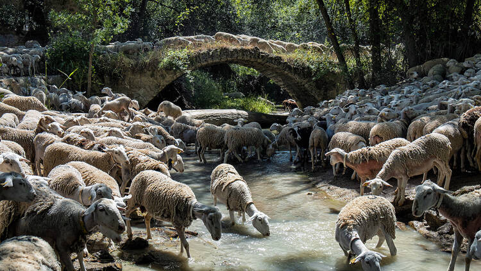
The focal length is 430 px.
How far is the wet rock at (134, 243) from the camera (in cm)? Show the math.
Opposite edges: (120, 245), (148, 243)
Real size ≈ 39.3 cm
Apparent size = √((148 - 120)² + (245 - 243)²) = 28 px
Distance = focal length · real size / apparent size = 430 · 39.3 / 28 = 603.5 cm
